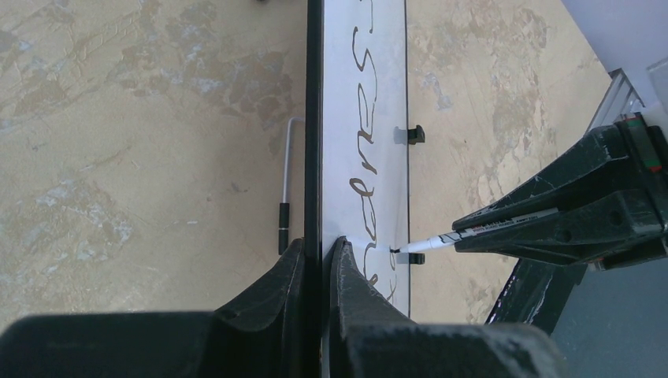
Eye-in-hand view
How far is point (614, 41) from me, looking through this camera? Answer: 615mm
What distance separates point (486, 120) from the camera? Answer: 497mm
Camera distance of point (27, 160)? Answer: 279mm
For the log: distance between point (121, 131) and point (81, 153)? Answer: 38mm
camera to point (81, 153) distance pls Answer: 294mm
